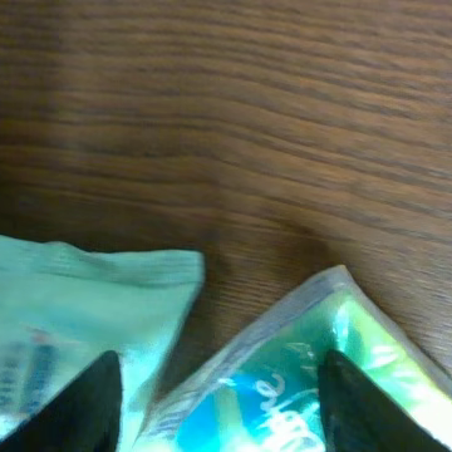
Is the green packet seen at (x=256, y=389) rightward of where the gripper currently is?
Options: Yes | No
Yes
